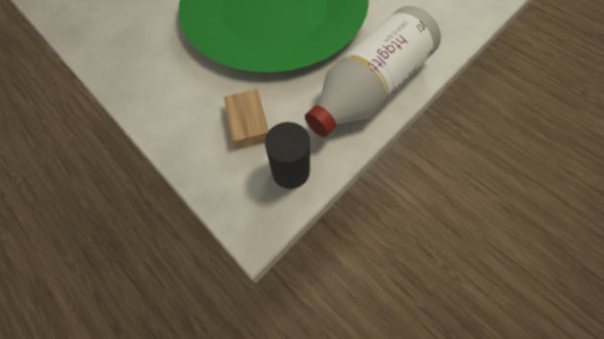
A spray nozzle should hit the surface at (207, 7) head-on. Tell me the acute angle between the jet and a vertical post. 17°
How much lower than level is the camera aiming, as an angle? 67°
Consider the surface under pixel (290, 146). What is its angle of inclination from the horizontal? 0°
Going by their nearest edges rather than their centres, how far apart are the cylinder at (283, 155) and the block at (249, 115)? 2cm
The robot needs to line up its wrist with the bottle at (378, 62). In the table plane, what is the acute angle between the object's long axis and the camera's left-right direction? 47°
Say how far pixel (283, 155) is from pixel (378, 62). 13cm
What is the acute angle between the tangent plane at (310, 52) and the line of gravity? 76°
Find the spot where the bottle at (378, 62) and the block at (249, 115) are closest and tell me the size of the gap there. 4cm
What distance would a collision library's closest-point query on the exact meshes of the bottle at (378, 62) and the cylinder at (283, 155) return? 2cm
